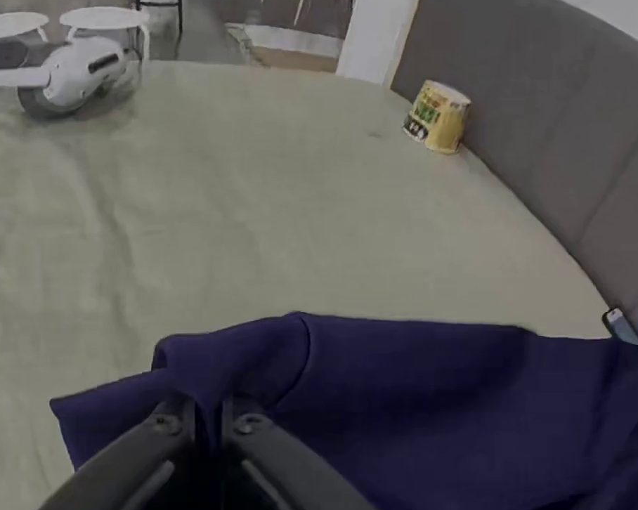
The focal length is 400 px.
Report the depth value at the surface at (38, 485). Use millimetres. It's about 182 millimetres away.
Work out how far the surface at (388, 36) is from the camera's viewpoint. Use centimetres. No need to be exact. It's about 115 centimetres away.
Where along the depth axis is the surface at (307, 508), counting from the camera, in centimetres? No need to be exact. About 7 centimetres.
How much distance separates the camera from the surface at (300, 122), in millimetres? Somewhere near 662 millimetres.
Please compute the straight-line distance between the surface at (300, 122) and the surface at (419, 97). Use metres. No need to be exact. Estimated: 0.27 metres.
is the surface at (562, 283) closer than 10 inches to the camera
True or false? False
